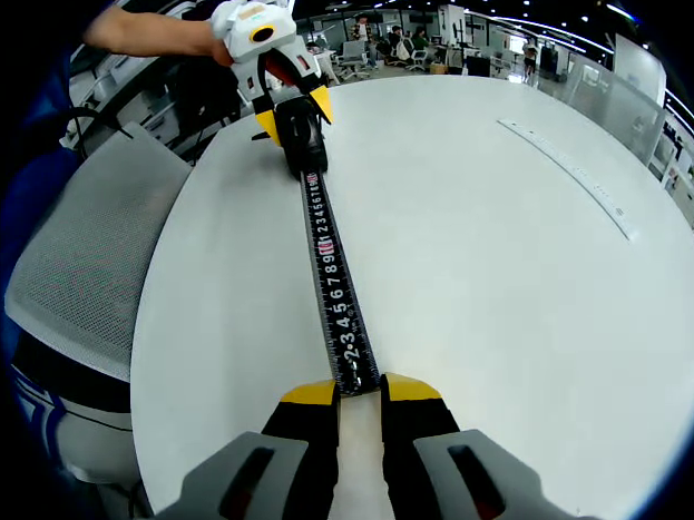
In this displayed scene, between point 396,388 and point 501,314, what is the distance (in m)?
0.093

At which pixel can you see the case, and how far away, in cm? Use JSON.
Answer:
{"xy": [297, 135], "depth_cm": 21.6}

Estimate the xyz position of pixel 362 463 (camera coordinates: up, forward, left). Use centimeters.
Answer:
(-11.4, 9.6, -0.8)

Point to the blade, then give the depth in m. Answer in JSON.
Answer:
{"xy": [334, 293], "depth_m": 0.147}

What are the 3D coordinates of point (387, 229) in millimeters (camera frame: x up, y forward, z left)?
(25, 190, -33)

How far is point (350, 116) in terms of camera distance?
36.2 centimetres

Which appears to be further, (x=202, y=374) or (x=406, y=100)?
(x=406, y=100)

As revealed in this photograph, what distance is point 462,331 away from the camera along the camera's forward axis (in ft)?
0.430

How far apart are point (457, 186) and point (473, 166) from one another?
1.98 inches

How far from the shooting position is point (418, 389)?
3.47 inches

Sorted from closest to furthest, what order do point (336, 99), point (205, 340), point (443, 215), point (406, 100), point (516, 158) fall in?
point (205, 340) < point (443, 215) < point (516, 158) < point (406, 100) < point (336, 99)

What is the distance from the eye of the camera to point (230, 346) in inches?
6.04

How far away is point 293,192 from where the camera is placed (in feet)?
0.808

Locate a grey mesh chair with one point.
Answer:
(82, 241)

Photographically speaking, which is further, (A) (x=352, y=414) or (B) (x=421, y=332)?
(B) (x=421, y=332)

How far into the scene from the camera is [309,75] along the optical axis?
0.208 meters

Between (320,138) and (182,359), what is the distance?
0.815 feet

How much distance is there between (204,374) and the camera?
14.2 cm

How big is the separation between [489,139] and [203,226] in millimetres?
398

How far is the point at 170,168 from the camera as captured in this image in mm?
354
